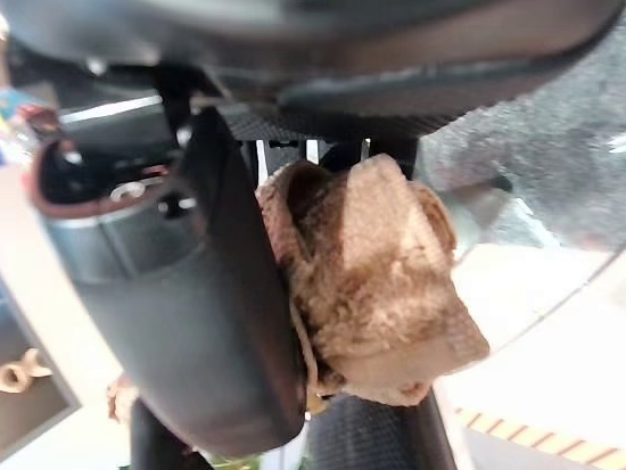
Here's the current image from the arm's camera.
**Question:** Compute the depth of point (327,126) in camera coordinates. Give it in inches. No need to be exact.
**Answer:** It's 3 in away.

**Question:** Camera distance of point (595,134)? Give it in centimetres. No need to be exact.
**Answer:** Point (595,134) sits about 48 cm away.

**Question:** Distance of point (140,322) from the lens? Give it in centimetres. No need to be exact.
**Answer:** It's about 6 cm away.

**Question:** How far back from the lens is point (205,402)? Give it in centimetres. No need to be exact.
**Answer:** 7 cm.

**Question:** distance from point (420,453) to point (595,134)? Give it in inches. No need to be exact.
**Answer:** I'd say 21 in.

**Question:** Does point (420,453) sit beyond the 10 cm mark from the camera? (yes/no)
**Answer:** yes

